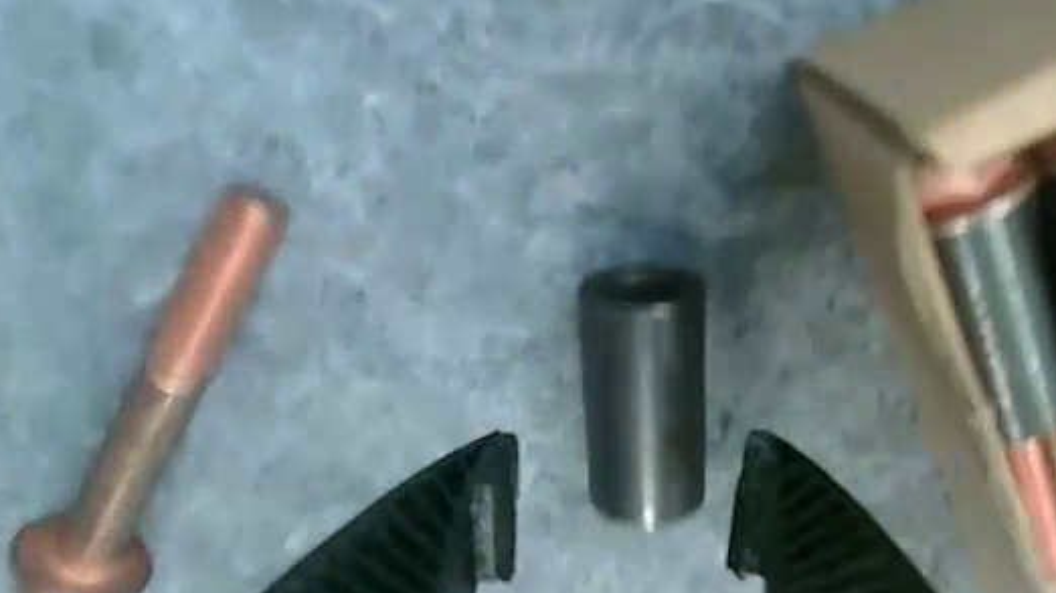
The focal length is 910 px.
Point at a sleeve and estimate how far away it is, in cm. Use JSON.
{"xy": [640, 393], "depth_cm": 12.4}
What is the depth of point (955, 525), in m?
0.149
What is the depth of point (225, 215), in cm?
12.6
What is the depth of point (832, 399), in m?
0.141
